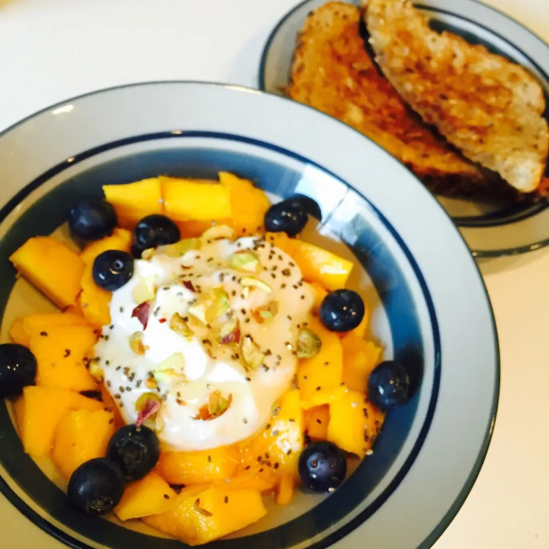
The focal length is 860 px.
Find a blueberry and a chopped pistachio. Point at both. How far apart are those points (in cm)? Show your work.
Blueberry: pixel (96, 486), depth ≈ 23.0 cm
Chopped pistachio: pixel (179, 247), depth ≈ 27.8 cm
Difference across the image ≈ 6.8 cm
Depth difference = 27.8 − 23.0 = 4.8 cm
Straight-line distance = √(difference across the image² + depth difference²) = √(6.8² + 4.8²) = 8.3 cm
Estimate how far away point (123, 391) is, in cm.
25.8
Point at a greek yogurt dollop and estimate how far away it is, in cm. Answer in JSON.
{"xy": [202, 343], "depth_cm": 25.5}
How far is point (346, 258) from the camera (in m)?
0.28
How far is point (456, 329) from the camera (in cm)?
25.1
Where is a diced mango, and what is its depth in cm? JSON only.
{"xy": [209, 514], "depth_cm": 23.6}
